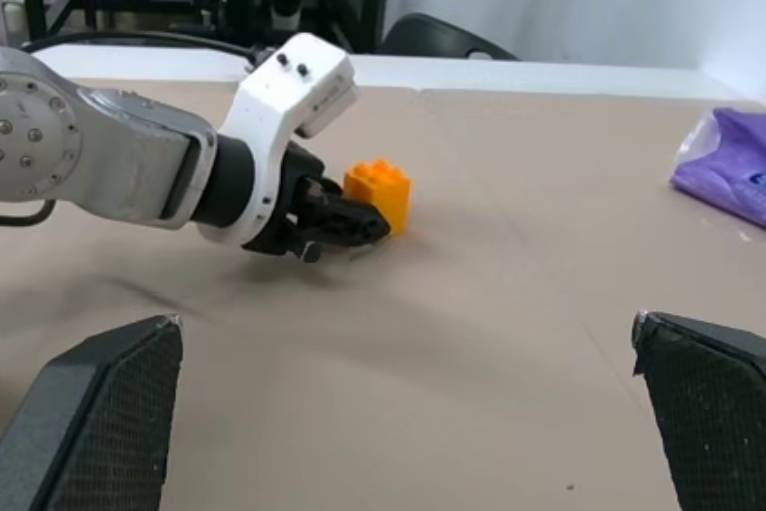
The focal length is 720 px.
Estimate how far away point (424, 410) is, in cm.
32.2
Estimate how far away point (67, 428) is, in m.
0.067
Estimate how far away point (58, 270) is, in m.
0.386
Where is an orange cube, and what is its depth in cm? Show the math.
Location: (379, 183)
Endpoints: (354, 167), (408, 212)
Apparent size = sqrt((408 - 354)^2 + (212 - 167)^2) = 70 px
Physical size ≈ 4.4 cm
Distance from the camera = focal length * physical size / apparent size = 720 * 4.4 / 70 = 45.3 cm
